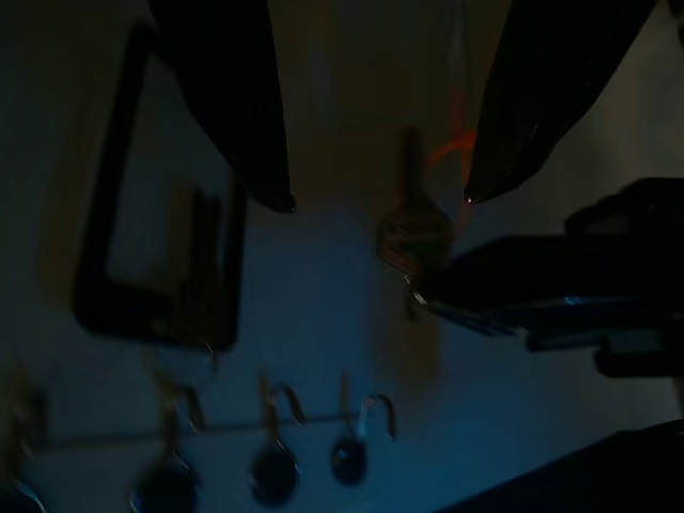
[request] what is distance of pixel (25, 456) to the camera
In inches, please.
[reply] 4.7 in
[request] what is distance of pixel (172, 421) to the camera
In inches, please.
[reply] 5.9 in
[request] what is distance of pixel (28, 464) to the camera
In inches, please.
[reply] 4.7 in
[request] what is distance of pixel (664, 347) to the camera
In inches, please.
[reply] 5.0 in
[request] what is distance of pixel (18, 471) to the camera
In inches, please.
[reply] 4.6 in
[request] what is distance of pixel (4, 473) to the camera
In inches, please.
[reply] 4.5 in
